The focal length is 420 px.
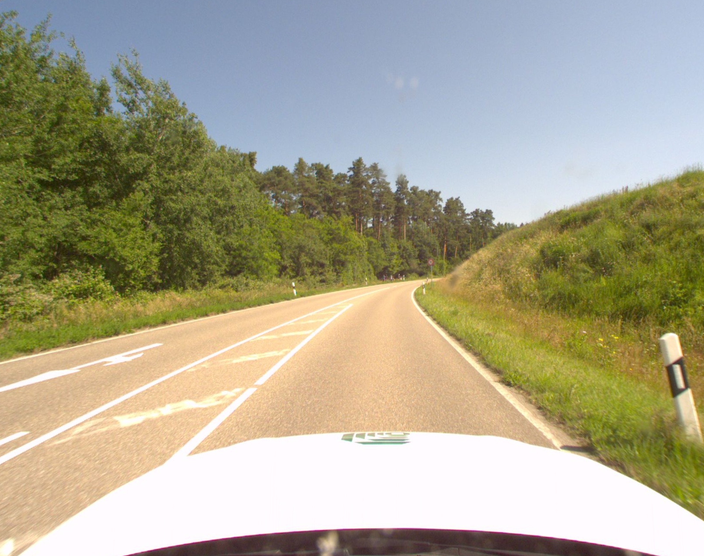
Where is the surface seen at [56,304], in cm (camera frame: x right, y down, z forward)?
(-1034, 92, 1522)

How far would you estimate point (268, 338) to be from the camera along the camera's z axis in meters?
10.4

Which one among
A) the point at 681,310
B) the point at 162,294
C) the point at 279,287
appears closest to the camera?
the point at 681,310

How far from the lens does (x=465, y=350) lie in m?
8.43

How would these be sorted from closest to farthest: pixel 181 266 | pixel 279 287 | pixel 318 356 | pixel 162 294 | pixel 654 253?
pixel 318 356 → pixel 654 253 → pixel 162 294 → pixel 181 266 → pixel 279 287

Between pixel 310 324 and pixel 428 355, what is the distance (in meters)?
5.96

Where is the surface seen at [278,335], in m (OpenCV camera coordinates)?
(-1.84, 1.45, 10.80)

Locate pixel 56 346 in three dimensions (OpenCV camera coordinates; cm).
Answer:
(-638, 147, 941)

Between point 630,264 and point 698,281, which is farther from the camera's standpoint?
point 630,264

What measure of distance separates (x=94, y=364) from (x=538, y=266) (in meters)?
21.0

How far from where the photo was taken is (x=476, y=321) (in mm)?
12008

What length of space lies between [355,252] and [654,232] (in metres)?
42.2

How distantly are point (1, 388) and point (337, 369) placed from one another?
4.71 meters

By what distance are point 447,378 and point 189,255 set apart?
22925 millimetres

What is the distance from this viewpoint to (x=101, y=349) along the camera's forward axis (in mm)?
9375

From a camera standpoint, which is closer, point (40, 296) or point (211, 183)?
point (40, 296)

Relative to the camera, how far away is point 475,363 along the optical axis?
709 cm

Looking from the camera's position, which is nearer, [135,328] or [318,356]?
[318,356]

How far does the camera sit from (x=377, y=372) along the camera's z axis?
21.8 ft

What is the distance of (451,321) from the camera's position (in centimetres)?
1193

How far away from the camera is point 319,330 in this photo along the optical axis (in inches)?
461

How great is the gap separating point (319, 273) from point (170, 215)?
26501 millimetres

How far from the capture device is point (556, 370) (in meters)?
5.96
